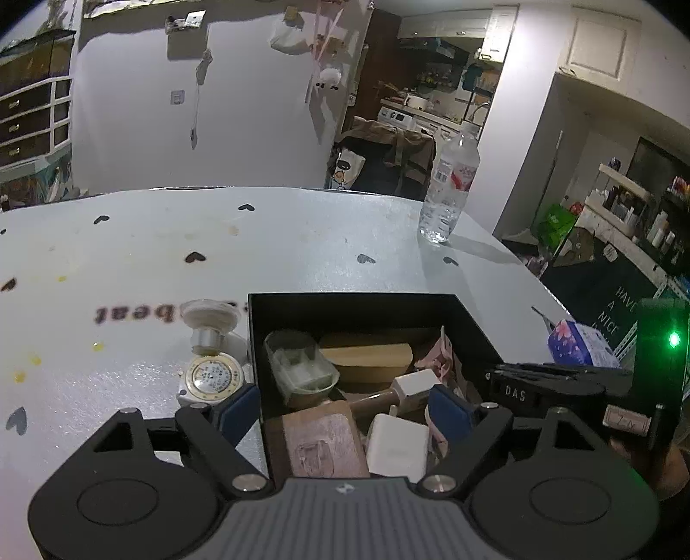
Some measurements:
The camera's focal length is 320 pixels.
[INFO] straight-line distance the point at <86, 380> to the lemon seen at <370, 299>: not visible
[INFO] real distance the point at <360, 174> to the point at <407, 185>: 0.221 m
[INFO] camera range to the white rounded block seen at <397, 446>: 0.207 m
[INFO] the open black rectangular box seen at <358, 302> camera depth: 0.275 m
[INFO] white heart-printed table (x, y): <130, 259>
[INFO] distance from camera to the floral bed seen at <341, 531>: no floral bed in this image
